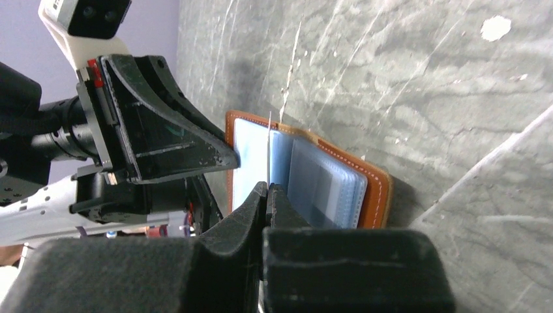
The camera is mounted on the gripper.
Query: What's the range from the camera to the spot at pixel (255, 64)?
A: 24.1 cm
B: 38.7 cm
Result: A
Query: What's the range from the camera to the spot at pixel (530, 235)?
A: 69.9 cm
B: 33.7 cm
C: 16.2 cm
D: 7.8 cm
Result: D
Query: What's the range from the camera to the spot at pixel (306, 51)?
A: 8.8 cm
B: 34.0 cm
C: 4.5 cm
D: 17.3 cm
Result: D
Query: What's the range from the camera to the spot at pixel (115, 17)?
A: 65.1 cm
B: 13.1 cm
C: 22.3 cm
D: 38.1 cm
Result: C
